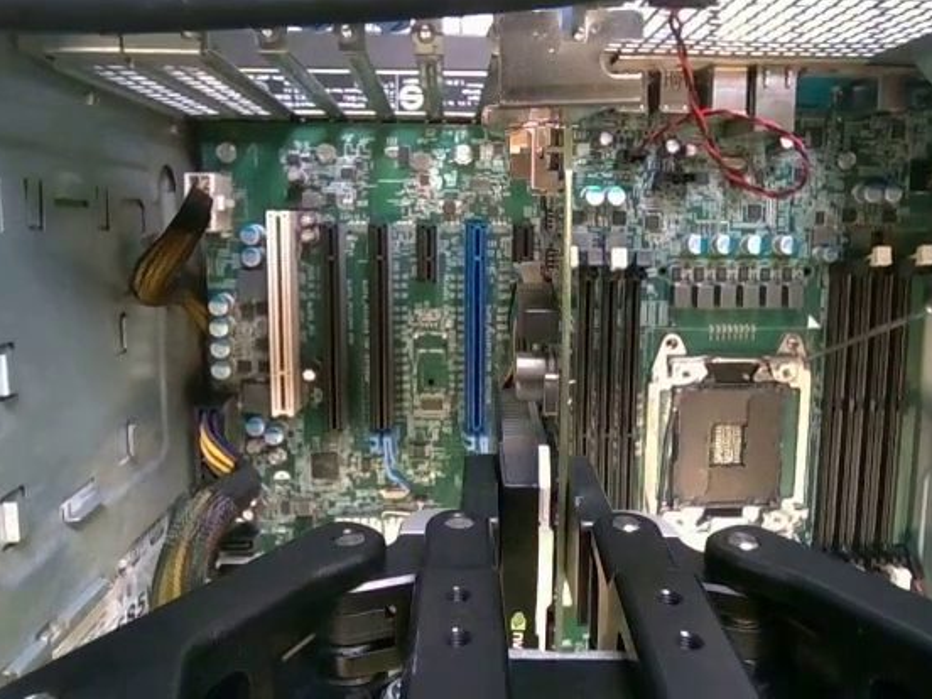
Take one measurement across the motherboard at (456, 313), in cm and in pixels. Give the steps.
True size ≈ 31.1 cm
Opposite edges: (212, 314), (909, 312)
Apparent size = √((909 − 212)² + (314 − 312)²) = 697 px
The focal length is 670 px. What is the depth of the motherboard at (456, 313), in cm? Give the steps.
Depth = focal length × true size / apparent size = 670 × 31.1 / 697 = 29.9 cm
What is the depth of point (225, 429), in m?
0.273
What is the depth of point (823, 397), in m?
0.306
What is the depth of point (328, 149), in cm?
28.5
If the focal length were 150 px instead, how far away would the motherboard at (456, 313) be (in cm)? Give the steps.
Depth = focal length × true size / apparent size = 150 × 31.1 / 697 = 6.7 cm
